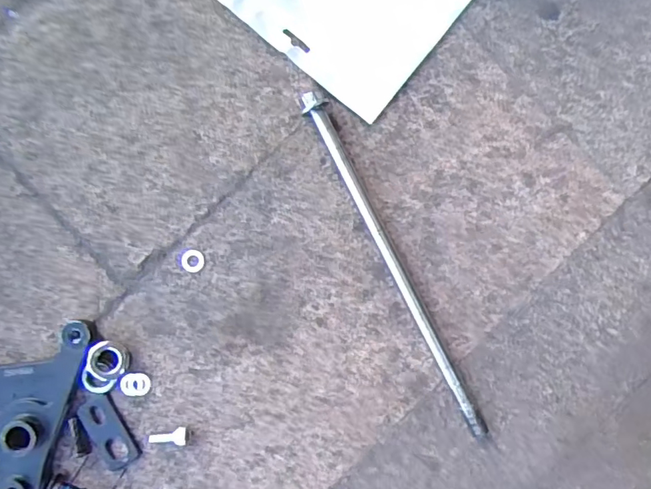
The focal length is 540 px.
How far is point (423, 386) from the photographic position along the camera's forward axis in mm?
388

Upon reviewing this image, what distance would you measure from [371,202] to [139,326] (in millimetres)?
189

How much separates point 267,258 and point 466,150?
0.163m

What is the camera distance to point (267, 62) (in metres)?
0.385

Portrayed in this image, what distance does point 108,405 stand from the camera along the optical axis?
383 millimetres

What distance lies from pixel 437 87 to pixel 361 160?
0.248 ft

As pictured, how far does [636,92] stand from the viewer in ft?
1.271

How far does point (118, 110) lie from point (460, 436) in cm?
33.7

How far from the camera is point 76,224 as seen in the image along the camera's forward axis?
386 millimetres

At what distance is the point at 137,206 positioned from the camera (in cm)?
38.3

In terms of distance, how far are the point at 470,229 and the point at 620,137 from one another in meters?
0.126

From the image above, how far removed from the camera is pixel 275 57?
1.258ft

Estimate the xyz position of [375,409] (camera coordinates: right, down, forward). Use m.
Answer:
(0.036, 0.119, 0.388)

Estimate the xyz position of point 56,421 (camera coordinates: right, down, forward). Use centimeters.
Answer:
(-19.3, 12.7, 38.6)

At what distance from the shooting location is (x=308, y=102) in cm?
37.2

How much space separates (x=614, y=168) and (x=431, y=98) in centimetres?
14.1

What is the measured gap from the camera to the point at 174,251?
1.266 ft

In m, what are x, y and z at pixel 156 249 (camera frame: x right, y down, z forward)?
(-0.121, 0.004, 0.386)
